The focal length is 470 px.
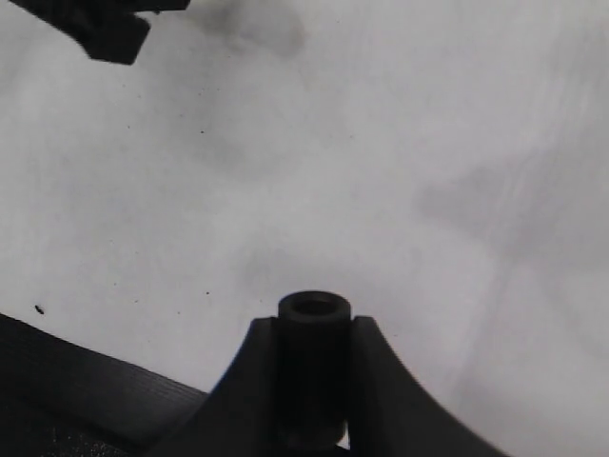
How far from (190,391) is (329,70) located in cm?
23.0

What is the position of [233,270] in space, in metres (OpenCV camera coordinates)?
(-0.050, 0.041, 0.310)

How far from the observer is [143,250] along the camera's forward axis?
319mm

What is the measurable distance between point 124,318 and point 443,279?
21.4 centimetres

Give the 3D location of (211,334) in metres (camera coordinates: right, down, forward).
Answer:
(-0.065, 0.083, 0.312)

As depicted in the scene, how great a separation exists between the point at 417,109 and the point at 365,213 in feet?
0.238

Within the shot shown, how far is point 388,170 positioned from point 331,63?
79 mm

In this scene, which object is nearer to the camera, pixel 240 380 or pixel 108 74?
pixel 240 380

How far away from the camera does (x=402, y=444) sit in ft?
0.214

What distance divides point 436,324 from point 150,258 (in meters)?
0.192

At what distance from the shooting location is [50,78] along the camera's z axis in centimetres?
33.1

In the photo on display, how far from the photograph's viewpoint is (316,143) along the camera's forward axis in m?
0.303

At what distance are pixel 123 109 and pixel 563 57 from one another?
0.284 m

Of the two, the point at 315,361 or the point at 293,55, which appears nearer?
the point at 315,361

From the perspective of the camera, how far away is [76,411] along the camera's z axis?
32.4cm

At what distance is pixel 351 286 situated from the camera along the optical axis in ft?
0.979

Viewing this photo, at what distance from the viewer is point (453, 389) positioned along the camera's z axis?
0.289 metres

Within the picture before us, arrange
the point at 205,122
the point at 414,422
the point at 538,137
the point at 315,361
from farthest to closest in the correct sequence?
1. the point at 205,122
2. the point at 538,137
3. the point at 315,361
4. the point at 414,422

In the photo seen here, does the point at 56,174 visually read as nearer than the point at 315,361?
No

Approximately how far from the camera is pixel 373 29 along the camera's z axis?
0.299 m

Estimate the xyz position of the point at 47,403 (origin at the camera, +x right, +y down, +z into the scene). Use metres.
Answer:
(-0.183, 0.135, 0.328)

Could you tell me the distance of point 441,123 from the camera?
292 mm

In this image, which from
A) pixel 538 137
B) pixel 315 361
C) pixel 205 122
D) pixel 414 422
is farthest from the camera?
pixel 205 122
